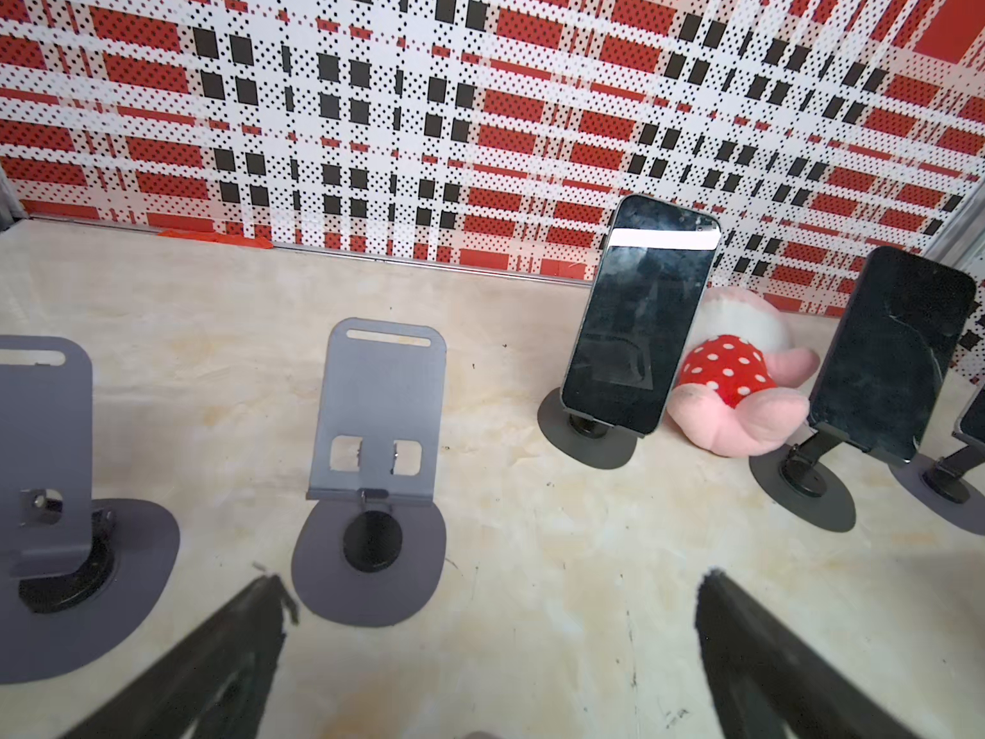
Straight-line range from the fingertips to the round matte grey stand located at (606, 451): 27.0 cm.
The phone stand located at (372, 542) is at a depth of 24.7 cm.
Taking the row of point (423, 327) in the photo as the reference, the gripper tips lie below it.
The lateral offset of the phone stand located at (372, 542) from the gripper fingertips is 6.5 cm left.
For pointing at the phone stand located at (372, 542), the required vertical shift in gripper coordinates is down.
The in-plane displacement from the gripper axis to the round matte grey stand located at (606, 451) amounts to 9.6 cm right and 13.2 cm down.
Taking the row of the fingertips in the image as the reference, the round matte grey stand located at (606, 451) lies above it.
